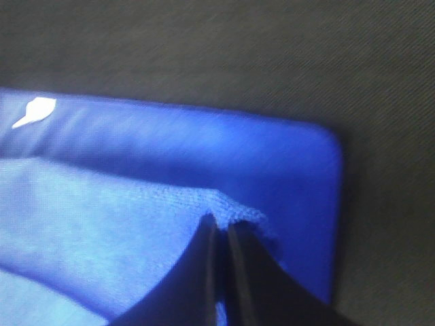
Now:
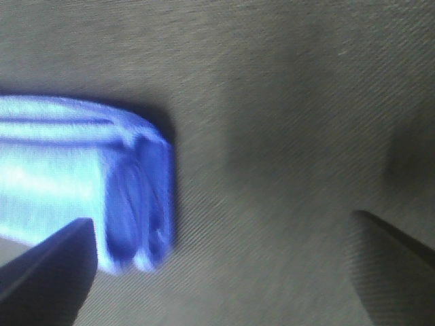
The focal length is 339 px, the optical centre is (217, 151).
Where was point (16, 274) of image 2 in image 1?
on the gripper
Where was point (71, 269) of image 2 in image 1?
on the gripper
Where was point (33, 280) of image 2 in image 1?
on the gripper
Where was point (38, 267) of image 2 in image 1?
on the gripper
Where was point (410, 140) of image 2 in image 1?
out of view
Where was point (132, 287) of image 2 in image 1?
out of view
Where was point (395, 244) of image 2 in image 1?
on the gripper
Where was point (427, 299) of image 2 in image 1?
on the gripper
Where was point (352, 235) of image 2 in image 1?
on the gripper
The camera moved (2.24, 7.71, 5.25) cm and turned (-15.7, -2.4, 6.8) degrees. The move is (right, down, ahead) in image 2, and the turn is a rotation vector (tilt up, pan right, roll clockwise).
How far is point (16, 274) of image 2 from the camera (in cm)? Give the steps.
Same point in image 1: it moves with the camera, so can't triangulate
Depth ≈ 8.1 cm
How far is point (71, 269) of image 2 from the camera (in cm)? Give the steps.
Same point in image 1: it moves with the camera, so can't triangulate
Depth ≈ 10.0 cm
